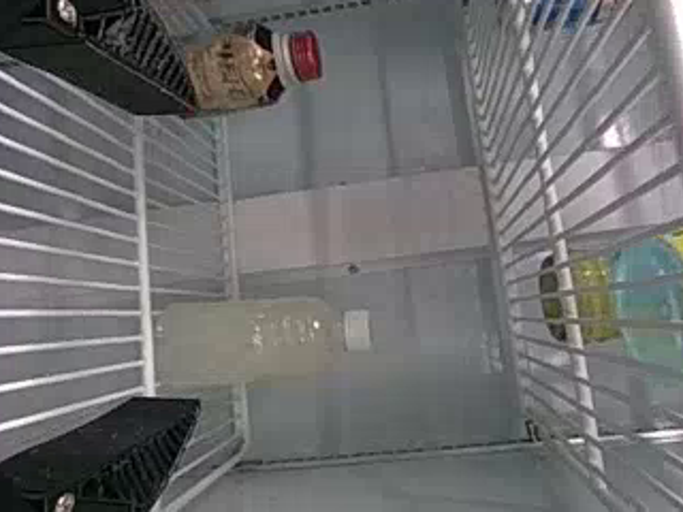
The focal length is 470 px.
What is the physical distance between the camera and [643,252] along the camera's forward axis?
0.19 meters

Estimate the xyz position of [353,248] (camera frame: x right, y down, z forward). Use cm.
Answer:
(1.3, -0.8, 48.2)

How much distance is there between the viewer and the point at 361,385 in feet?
1.60

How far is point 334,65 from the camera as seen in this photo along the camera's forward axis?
0.53 metres

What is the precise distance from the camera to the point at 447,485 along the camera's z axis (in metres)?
0.34

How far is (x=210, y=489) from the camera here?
0.40m

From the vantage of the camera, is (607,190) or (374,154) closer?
(607,190)

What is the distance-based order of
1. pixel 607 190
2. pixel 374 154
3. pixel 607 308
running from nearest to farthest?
pixel 607 308 < pixel 607 190 < pixel 374 154

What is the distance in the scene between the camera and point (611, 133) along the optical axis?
46.3cm

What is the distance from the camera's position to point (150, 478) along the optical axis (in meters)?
0.14

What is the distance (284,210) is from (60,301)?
274 millimetres

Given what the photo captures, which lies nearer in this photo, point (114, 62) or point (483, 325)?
point (114, 62)

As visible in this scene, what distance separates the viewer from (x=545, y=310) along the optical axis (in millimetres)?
331

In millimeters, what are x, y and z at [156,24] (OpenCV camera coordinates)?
(-59, -74, 151)

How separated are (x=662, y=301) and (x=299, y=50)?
0.30 meters

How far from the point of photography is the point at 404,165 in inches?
19.73

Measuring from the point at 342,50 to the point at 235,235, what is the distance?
0.792 ft

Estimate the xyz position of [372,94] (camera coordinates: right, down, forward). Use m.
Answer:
(0.035, -0.180, 0.515)

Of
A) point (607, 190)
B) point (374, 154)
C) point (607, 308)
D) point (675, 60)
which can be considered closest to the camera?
point (675, 60)

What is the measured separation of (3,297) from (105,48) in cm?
52.5

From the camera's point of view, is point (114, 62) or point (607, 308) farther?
point (607, 308)

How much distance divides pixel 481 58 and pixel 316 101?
0.18 metres

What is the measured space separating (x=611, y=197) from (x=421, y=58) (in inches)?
9.85
